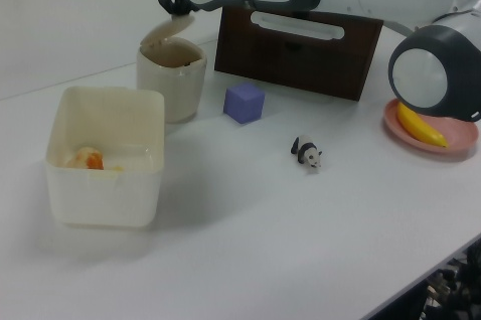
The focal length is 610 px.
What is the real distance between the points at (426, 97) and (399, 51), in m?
0.059
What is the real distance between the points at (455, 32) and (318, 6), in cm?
19.5
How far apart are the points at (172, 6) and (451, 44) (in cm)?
63.9
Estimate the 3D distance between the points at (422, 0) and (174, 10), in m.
0.571
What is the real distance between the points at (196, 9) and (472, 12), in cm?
59.9
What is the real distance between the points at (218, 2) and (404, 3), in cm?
28.6
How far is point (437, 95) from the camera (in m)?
0.658
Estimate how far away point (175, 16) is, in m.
1.226
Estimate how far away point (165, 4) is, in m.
1.166
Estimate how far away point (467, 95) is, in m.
0.648
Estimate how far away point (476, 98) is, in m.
0.649
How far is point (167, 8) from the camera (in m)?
1.181
